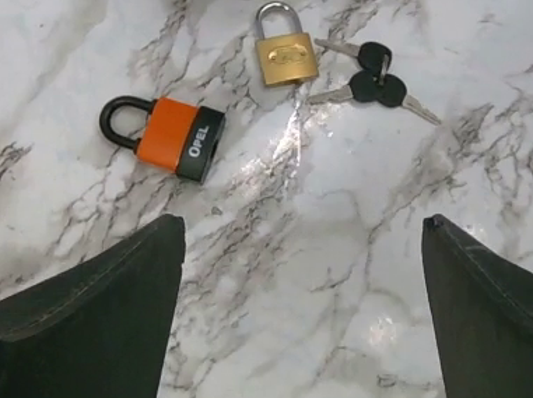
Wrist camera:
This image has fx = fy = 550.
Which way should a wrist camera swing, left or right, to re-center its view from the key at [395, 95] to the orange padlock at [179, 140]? left
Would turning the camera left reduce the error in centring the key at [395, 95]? no
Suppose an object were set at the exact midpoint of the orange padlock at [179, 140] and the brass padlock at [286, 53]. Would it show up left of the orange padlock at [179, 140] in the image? no
